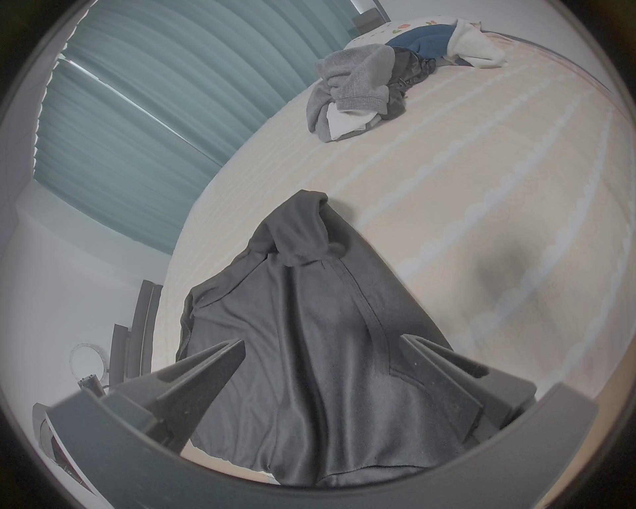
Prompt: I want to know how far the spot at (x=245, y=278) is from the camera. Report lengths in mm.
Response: Somewhere near 274 mm.

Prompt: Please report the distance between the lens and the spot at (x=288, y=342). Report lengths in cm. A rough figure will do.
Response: 17 cm.

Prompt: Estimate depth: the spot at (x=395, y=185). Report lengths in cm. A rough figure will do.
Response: I'd say 18 cm.

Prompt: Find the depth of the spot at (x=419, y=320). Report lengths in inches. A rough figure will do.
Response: 5 in.

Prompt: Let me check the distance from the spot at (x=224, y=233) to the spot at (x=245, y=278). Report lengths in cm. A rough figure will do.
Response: Best guess: 23 cm.

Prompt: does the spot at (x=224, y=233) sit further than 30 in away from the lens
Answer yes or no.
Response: No

